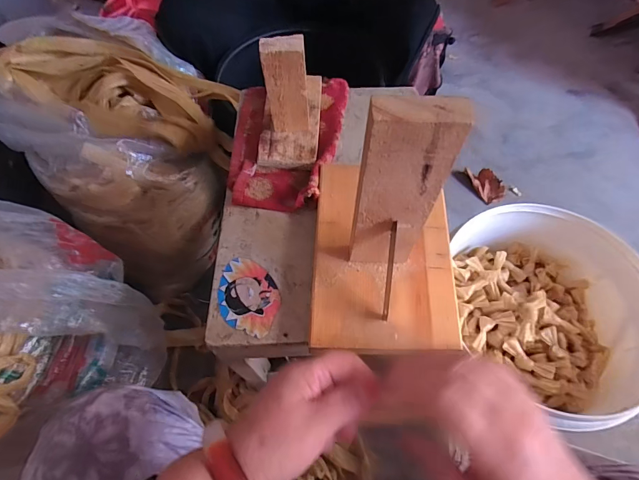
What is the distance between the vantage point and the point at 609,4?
1309 millimetres

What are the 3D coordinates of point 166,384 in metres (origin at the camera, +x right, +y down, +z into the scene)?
(-0.300, 0.282, 0.742)

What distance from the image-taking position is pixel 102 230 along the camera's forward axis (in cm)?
65.2

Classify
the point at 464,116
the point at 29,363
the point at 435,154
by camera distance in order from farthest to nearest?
the point at 29,363 > the point at 435,154 > the point at 464,116

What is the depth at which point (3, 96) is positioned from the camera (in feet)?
1.974

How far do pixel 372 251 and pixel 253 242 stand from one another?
13.9cm

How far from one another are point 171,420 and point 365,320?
0.218 meters

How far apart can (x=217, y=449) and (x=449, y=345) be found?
0.212 meters

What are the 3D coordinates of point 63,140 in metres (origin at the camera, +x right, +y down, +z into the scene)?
(-0.351, -0.137, 0.522)

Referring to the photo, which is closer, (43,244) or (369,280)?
(369,280)

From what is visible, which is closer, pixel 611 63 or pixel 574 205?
pixel 574 205

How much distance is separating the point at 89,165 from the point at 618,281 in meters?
0.781

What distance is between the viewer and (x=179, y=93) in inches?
23.91

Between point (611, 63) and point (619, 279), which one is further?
point (611, 63)

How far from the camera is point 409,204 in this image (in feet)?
0.926

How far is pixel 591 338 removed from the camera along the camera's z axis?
0.548 m

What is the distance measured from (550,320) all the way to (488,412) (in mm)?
374

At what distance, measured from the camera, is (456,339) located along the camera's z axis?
339mm

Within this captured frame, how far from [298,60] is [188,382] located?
663 millimetres

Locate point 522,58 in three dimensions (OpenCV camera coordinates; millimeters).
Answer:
(663, -591, 1202)

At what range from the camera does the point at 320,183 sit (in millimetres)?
421

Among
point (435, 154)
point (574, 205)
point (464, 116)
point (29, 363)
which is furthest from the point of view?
point (574, 205)

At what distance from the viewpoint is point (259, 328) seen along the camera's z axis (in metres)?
0.372
